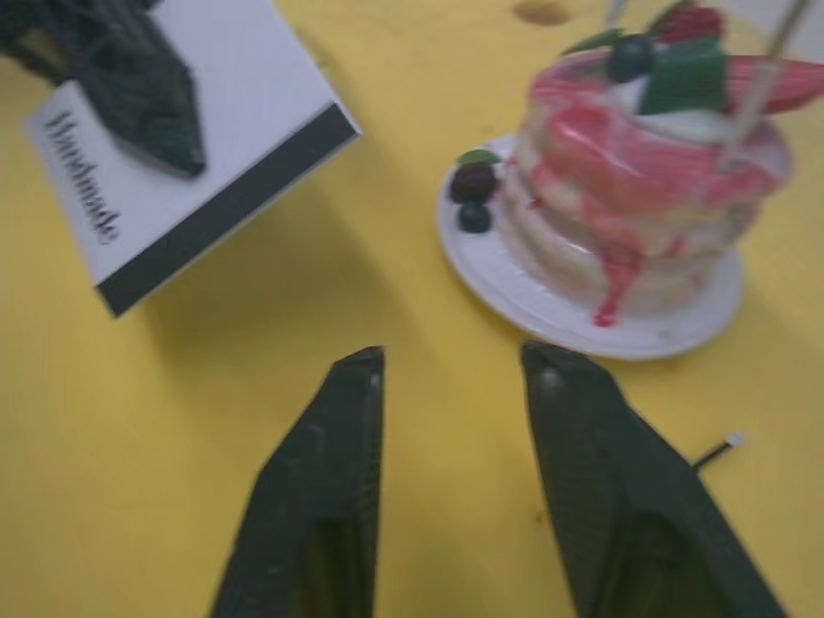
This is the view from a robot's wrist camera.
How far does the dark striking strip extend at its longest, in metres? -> 0.08 m
